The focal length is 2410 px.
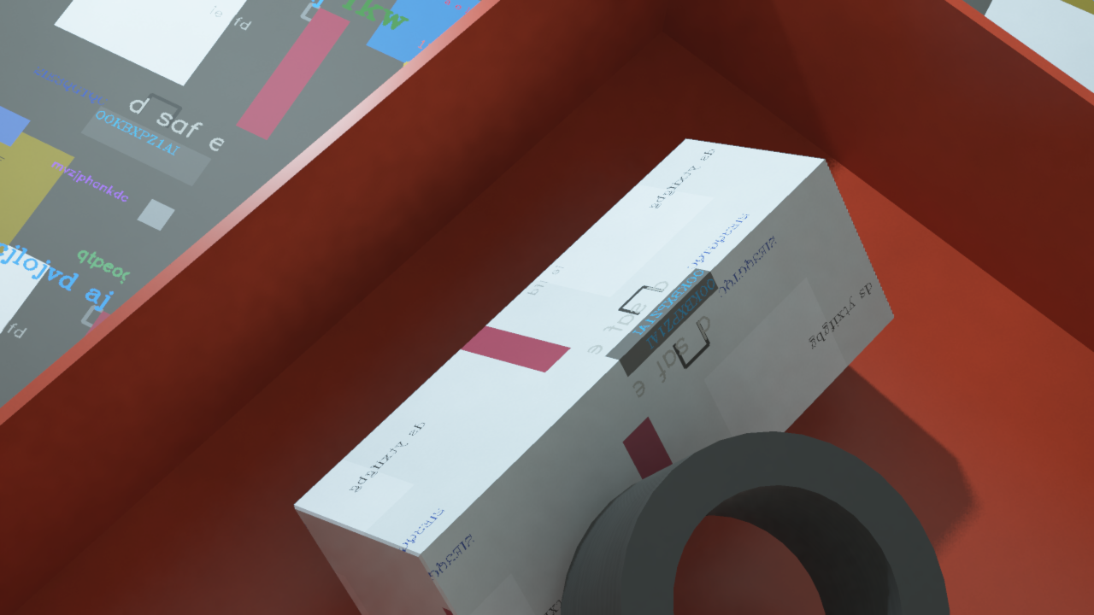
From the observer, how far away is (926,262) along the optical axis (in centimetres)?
89.3

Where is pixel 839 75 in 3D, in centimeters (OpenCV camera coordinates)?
(10.6, -8.4, 87.6)

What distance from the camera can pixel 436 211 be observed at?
2.850ft

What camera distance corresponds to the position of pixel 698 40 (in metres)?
0.92

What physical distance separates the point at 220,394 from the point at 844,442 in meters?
0.22

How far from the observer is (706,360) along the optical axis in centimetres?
77.6

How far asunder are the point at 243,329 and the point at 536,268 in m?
0.13

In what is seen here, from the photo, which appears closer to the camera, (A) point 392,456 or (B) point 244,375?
(A) point 392,456

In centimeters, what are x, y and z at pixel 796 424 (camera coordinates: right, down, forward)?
(8.8, 4.1, 85.5)

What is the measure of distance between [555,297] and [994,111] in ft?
0.54

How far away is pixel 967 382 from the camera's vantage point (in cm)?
86.9

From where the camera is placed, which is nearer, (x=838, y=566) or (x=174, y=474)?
(x=838, y=566)

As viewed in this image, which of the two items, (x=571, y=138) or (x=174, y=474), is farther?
(x=571, y=138)

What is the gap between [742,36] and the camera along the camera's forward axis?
90.2 cm

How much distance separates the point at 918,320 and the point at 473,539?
23.0cm

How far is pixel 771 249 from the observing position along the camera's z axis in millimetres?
787

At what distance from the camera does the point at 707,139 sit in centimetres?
91.4
